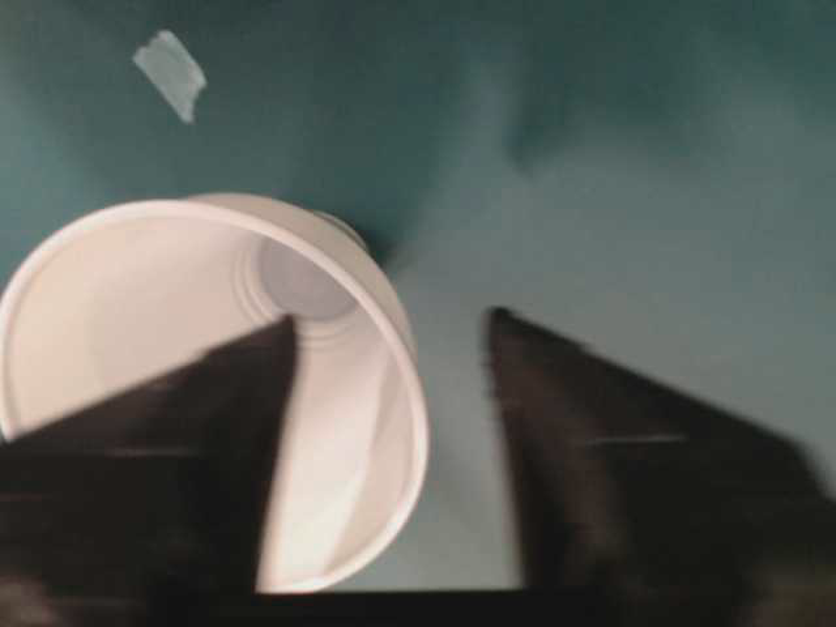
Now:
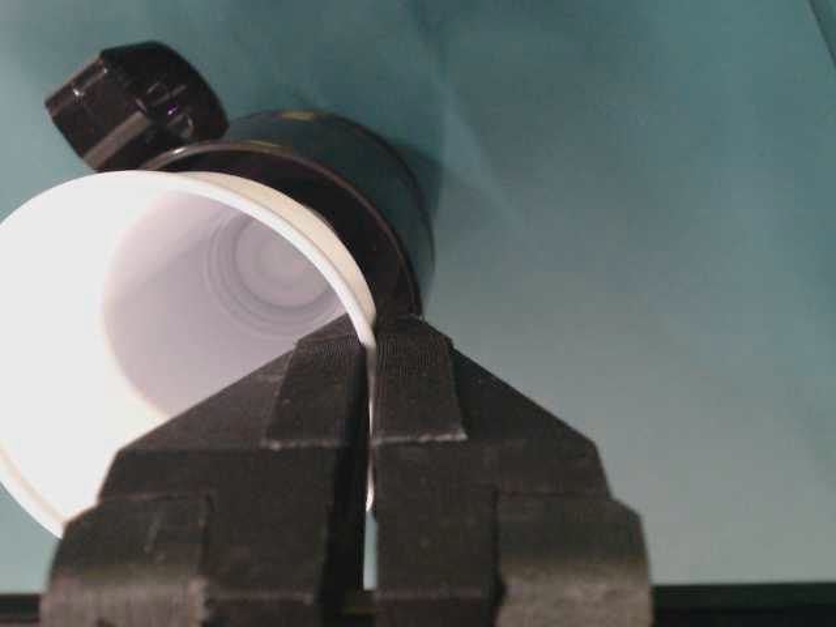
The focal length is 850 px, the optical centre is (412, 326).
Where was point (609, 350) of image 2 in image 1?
out of view
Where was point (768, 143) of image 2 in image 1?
out of view
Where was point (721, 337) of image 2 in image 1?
out of view
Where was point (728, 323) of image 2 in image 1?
out of view
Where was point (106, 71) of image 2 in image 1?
out of view
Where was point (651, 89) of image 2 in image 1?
out of view
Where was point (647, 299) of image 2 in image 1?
out of view
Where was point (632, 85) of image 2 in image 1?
out of view
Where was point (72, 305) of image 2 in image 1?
out of view
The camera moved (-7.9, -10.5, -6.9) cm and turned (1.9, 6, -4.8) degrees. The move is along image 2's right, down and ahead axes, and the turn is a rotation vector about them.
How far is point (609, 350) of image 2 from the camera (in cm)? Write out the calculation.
In image 1: out of view, so can't triangulate
Estimated depth: about 24.6 cm
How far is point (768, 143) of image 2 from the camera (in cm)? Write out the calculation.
In image 1: out of view, so can't triangulate
Estimated depth: about 22.0 cm
